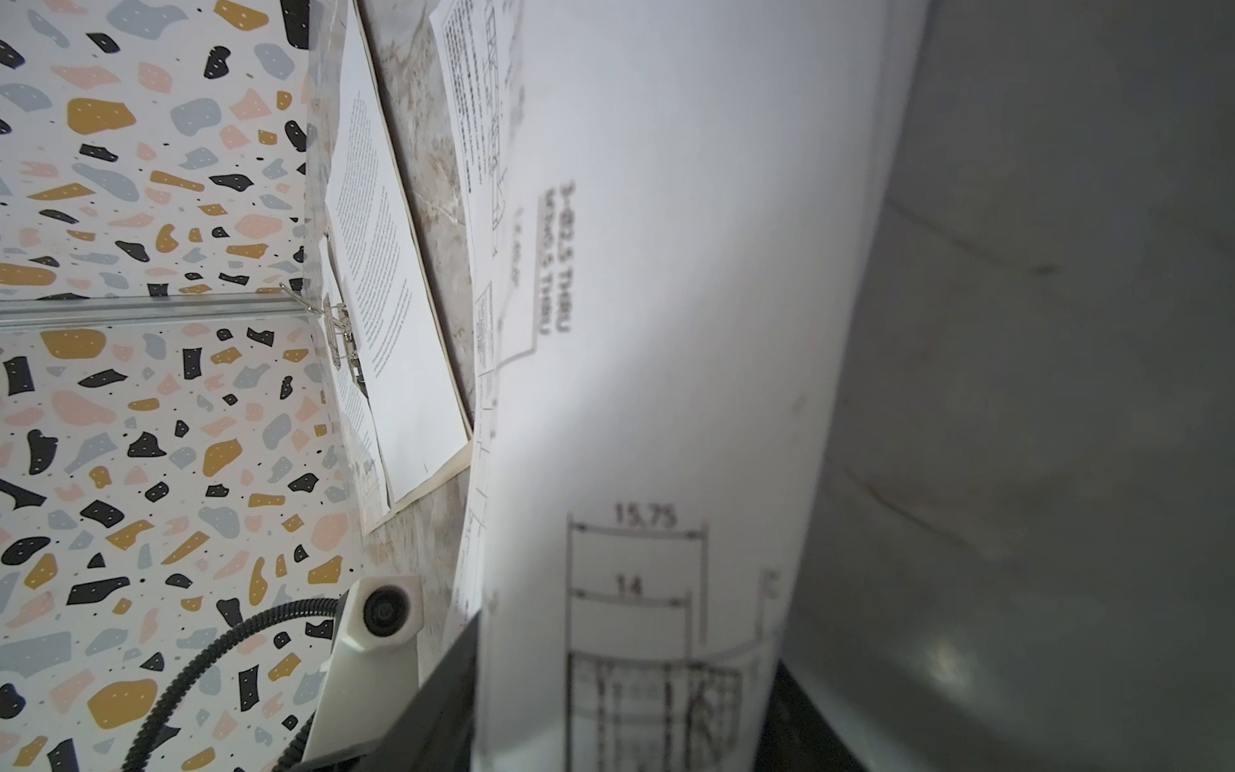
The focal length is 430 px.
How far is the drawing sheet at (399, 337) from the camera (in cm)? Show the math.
Real size ~ 30.5 cm
Endpoints: (340, 66), (433, 487)
Size in pixels = sqrt((433 - 340)**2 + (487 - 66)**2) = 431 px
Depth = focal length * real size / size in pixels = 430 * 30.5 / 431 = 30.4 cm
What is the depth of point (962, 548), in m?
0.068
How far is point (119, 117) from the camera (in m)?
0.465
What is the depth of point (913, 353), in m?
0.070
